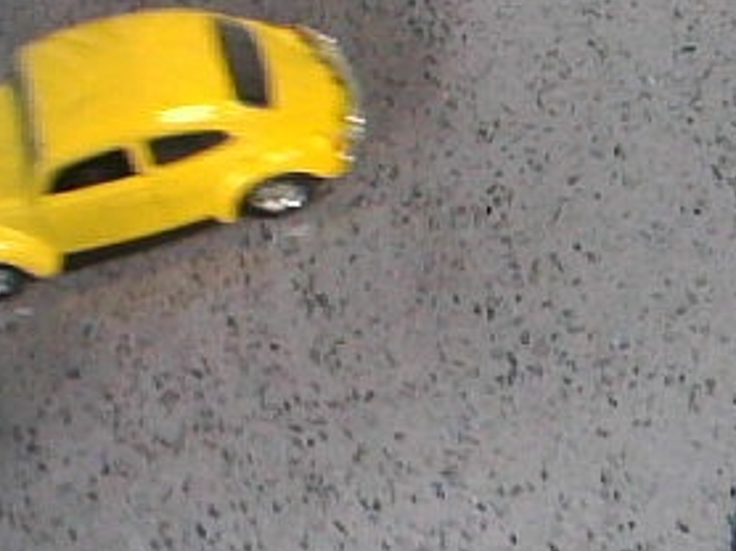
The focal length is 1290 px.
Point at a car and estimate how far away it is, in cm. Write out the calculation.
Position in the image: (157, 120)
Endpoints: (78, 27), (142, 240)
Span in pixels = √((142 - 78)² + (240 - 27)²) = 222 px
Physical span ≈ 4.8 cm
Depth = focal length × physical span / span in pixels = 1290 × 4.8 / 222 = 27.9 cm
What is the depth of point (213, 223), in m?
0.301
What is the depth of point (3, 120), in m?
0.275
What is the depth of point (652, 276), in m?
0.283
